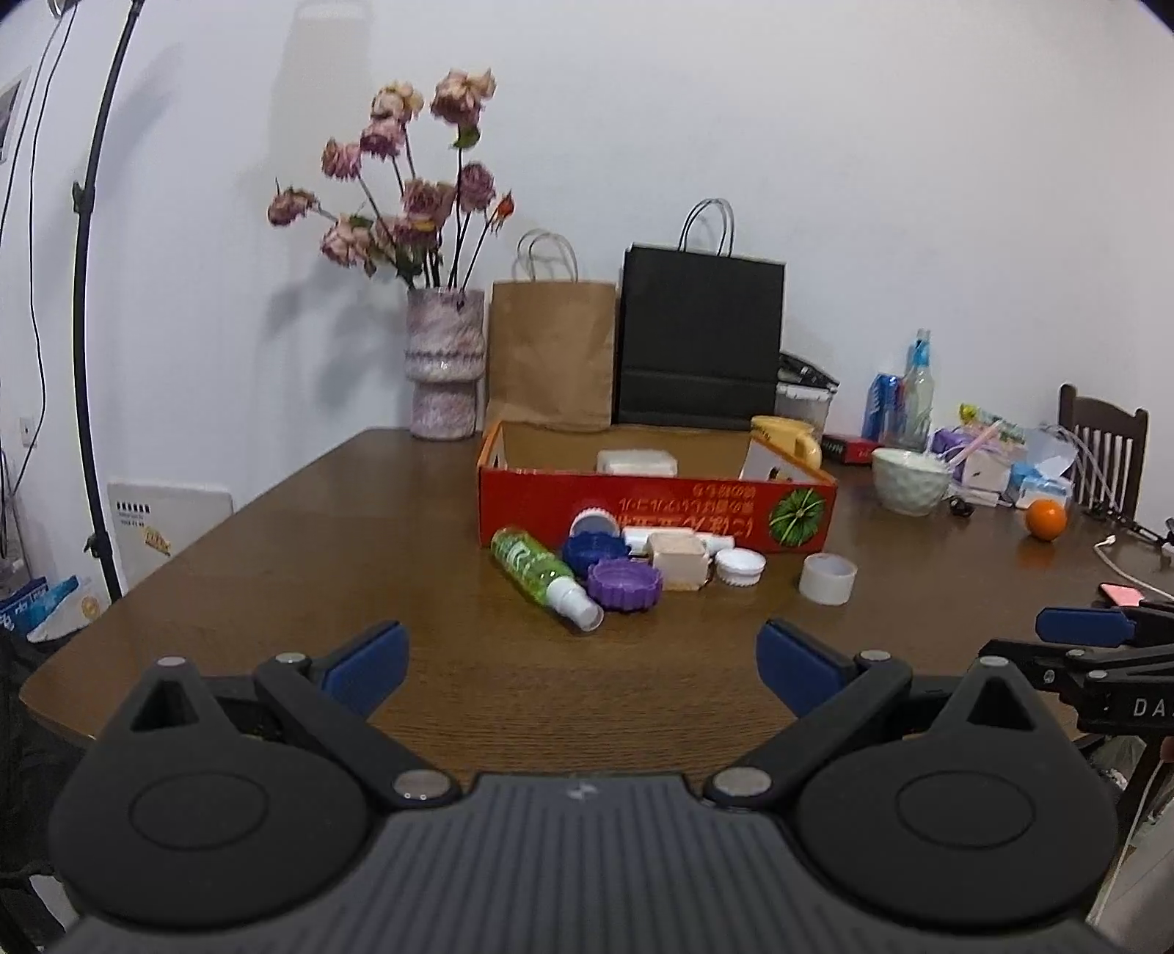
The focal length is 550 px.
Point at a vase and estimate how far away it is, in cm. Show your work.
Location: (446, 339)
Endpoints: (405, 364), (485, 364)
Size in pixels = 485 - 405 = 80 px
Real size ≈ 12.7 cm
Depth = focal length · real size / size in pixels = 550 · 12.7 / 80 = 87.3 cm
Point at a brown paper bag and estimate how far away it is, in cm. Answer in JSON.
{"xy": [552, 332], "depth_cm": 85.5}
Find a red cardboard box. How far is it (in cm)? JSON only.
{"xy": [735, 485], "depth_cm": 46.3}
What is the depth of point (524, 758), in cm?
23.7
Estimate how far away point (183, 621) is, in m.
0.299
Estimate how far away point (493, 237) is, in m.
0.860
